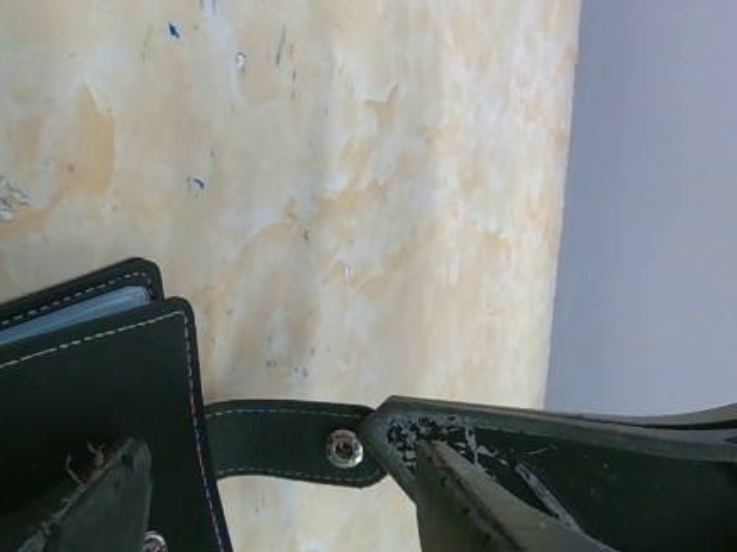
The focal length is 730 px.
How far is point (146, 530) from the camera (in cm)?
15.3
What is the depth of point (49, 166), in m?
0.142
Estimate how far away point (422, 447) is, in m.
0.139
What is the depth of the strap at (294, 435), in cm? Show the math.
Real span ≈ 1.9 cm
Edge pixels: (292, 477), (297, 401)
Span in pixels = √((297 - 292)² + (477 - 401)²) = 76 px
Depth = focal length · real span / span in pixels = 730 · 1.9 / 76 = 18.2 cm
